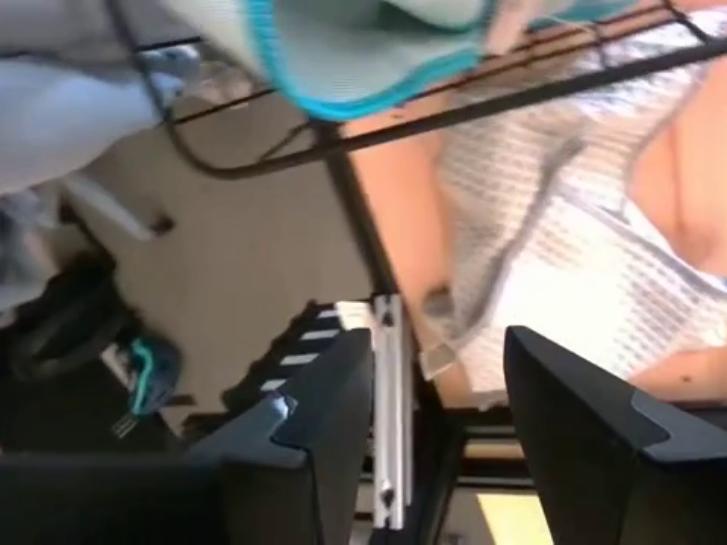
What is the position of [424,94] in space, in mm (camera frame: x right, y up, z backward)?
(35, 101, -277)

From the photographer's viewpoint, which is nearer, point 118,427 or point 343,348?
point 343,348

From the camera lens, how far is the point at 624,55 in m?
0.219

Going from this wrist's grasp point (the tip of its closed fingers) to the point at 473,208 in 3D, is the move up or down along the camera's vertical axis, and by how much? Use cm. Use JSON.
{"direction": "up", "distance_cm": 5.3}

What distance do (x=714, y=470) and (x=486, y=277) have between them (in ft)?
0.764

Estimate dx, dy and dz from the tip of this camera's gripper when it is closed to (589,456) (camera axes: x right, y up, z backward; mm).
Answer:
(13, -9, 39)

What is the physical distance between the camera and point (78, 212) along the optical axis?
168.0 centimetres

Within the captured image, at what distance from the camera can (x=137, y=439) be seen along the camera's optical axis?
185.3 cm

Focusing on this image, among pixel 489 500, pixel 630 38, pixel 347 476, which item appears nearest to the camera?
pixel 347 476

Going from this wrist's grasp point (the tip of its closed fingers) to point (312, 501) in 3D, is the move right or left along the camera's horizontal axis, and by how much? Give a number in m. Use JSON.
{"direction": "left", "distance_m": 0.026}

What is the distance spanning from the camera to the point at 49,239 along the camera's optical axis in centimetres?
180.1

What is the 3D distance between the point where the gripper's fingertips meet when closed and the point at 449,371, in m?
0.266

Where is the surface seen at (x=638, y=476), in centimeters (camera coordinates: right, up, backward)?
(3.4, -2.5, -5.8)

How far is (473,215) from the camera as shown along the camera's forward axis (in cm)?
26.6

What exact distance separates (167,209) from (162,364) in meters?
0.578

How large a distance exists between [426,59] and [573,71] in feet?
0.350

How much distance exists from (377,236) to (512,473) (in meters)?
0.214

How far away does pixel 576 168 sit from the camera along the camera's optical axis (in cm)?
24.8

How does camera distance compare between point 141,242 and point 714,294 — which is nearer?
point 714,294

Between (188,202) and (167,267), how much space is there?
11.12 inches

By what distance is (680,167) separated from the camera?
247 millimetres

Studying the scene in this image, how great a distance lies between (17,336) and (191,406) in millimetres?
649

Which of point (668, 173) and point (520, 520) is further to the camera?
point (520, 520)

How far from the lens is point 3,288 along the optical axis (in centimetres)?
113.3

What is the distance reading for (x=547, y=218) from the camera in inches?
9.95

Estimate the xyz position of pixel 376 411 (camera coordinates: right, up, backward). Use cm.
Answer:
(1.0, -9.8, -35.1)

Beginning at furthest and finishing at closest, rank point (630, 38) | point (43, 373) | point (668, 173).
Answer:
1. point (43, 373)
2. point (668, 173)
3. point (630, 38)
